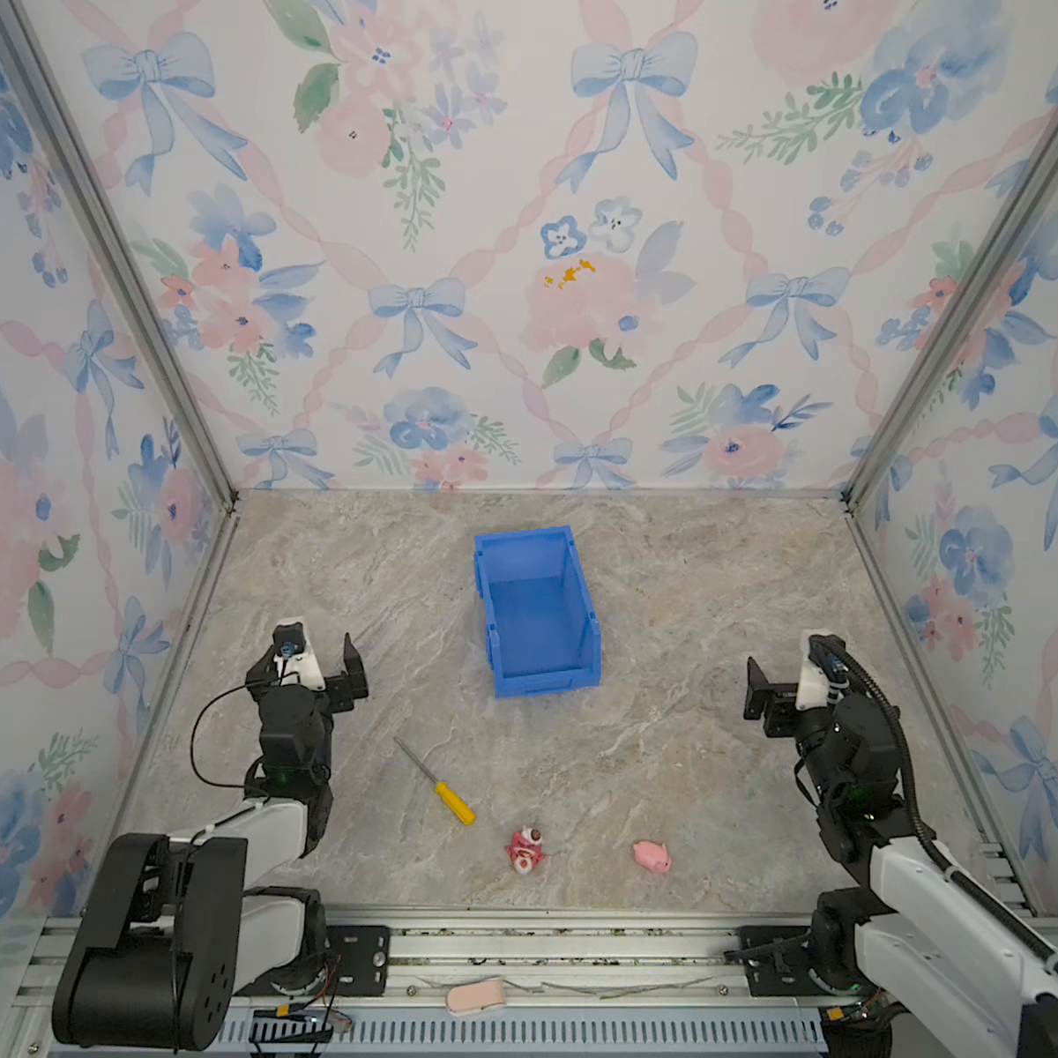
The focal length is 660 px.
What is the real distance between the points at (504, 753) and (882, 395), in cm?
84.9
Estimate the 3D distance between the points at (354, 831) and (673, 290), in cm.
87.3
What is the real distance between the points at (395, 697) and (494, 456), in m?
0.477
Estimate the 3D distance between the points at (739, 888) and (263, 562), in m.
0.868
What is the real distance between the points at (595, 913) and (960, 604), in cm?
70.3
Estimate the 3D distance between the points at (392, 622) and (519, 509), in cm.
32.3
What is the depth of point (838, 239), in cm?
90.0
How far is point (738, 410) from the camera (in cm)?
112.1
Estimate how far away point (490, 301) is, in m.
0.972
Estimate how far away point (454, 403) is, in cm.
111.5
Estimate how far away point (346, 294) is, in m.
0.964
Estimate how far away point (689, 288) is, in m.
0.959
